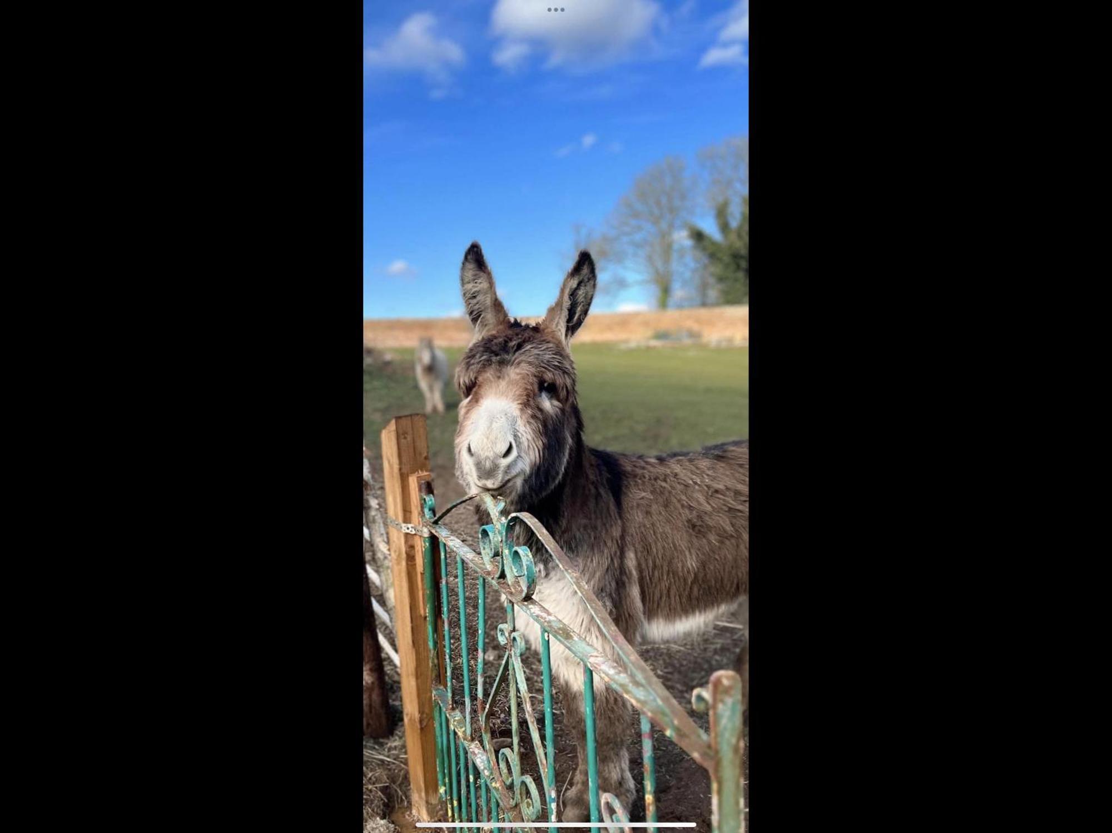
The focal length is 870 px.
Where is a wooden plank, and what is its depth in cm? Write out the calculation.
Position in the image: (411, 608)
Endpoints: (398, 418), (425, 818)
Size in pixels = √((425 - 398)² + (818 - 418)²) = 401 px
Actual size ≈ 101.8 cm
Distance = focal length · actual size / size in pixels = 870 · 101.8 / 401 = 220.9 cm
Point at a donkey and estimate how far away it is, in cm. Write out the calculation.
Position in the image: (592, 505)
Endpoints: (477, 243), (633, 794)
Size in pixels = √((633 - 477)² + (794 - 243)²) = 573 px
Actual size ≈ 146.9 cm
Distance = focal length · actual size / size in pixels = 870 · 146.9 / 573 = 223.0 cm
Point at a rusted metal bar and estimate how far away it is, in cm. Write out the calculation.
Position in the image: (596, 661)
Endpoints: (429, 525), (711, 754)
Size in pixels = √((711 - 429)² + (754 - 525)²) = 363 px
Actual size ≈ 50.3 cm
Distance = focal length · actual size / size in pixels = 870 · 50.3 / 363 = 120.6 cm
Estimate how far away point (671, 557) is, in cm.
250.5
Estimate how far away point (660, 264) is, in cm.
212.3
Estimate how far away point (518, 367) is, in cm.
186.6
